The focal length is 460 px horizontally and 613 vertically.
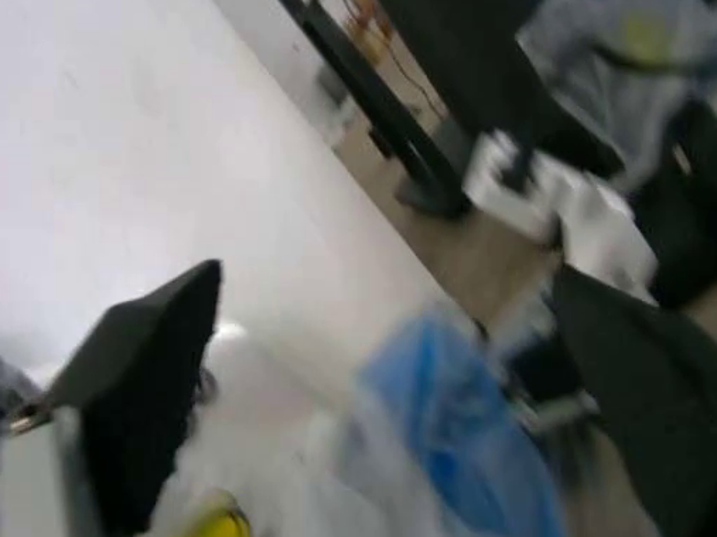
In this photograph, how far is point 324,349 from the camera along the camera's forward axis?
606mm

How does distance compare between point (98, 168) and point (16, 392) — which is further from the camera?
point (98, 168)

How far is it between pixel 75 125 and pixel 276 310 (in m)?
0.27

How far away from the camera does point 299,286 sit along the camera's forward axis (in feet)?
2.01

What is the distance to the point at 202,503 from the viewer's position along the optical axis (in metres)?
0.41

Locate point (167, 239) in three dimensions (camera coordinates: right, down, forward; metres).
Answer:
(-0.214, -0.024, 0.510)

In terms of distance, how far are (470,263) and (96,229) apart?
0.84 meters

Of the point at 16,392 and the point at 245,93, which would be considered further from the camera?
the point at 245,93

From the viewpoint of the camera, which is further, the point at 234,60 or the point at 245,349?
the point at 234,60

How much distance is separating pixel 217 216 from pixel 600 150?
22.61 inches

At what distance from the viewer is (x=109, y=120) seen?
0.51 meters

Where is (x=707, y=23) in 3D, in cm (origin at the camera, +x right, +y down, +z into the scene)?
(46.0, -24.2, 62.0)

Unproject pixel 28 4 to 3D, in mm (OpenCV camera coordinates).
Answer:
(-356, -213, 486)

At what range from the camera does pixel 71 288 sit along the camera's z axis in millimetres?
429

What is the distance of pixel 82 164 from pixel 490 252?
0.84 metres

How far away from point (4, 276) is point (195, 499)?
226mm

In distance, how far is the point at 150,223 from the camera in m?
0.50

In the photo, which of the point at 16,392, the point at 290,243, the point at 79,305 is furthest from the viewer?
the point at 290,243

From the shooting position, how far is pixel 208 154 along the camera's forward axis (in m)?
0.58

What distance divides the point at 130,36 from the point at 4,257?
0.866ft

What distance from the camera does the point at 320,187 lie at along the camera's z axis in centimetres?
70.0

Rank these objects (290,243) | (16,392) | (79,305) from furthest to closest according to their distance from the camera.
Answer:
(290,243)
(79,305)
(16,392)

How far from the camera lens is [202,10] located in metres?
0.65
